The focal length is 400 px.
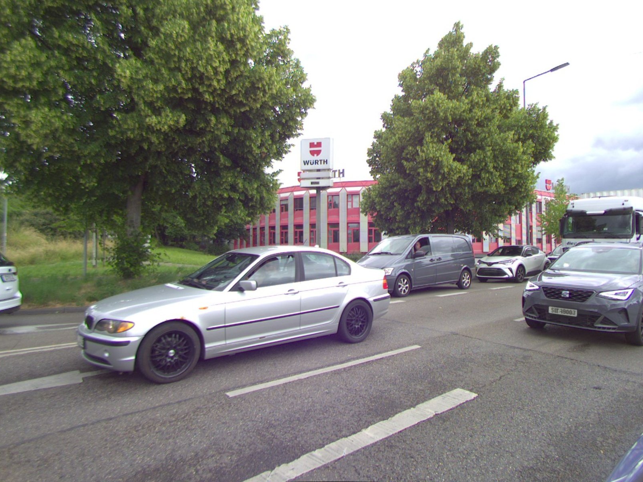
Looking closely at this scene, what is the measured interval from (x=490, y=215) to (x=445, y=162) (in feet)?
18.4

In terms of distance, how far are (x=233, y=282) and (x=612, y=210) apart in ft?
49.7

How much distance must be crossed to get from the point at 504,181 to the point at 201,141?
45.5 feet

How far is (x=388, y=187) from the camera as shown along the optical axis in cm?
1901

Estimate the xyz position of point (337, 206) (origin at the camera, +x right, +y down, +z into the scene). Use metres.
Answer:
(1.82, -3.66, 43.42)

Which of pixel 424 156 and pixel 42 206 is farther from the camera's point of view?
pixel 424 156

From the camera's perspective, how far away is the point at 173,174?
11.2 meters

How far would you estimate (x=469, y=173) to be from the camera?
55.0 feet

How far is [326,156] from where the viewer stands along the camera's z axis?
26.8 metres

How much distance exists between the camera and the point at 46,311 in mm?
9621

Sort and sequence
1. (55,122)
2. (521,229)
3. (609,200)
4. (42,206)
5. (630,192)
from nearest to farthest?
(55,122), (42,206), (609,200), (630,192), (521,229)

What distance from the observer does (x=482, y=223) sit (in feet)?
66.6

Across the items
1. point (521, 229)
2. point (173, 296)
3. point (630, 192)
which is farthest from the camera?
point (521, 229)

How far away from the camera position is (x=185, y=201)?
511 inches

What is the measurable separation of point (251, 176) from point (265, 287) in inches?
278

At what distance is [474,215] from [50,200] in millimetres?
17588

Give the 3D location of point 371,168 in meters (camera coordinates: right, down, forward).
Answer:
(2.92, -4.08, 23.22)

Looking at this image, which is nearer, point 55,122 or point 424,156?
point 55,122

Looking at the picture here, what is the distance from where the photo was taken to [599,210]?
1449 centimetres

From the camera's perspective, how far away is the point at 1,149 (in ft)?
34.8

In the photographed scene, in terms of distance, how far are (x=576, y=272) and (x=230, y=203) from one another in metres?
9.29

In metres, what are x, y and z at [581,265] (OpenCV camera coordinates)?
(5.28, 0.48, 7.93)

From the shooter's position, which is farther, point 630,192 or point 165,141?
point 630,192
